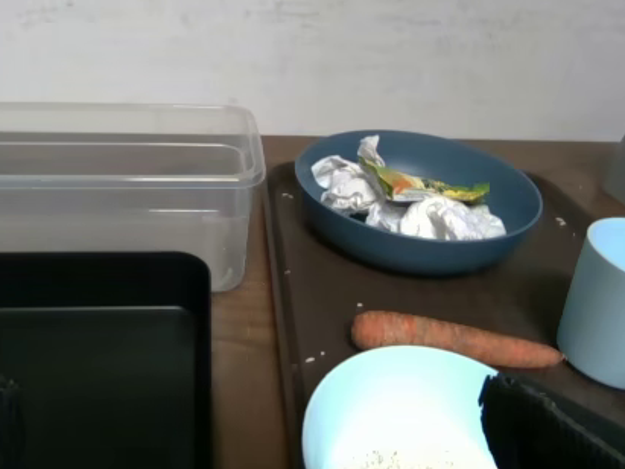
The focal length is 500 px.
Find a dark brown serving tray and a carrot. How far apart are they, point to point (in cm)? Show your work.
Dark brown serving tray: at (505, 299), depth ~ 36.3 cm
Carrot: at (383, 328), depth ~ 30.6 cm
Offset in the image plane ~ 10.6 cm
Depth offset = 36.3 - 30.6 = 5.7 cm
Distance = sqrt(offset in the image plane**2 + depth offset**2) = sqrt(10.6**2 + 5.7**2) = 12.0 cm
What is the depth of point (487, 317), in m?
0.347
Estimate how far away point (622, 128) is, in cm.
63.3
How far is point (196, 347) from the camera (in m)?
0.309
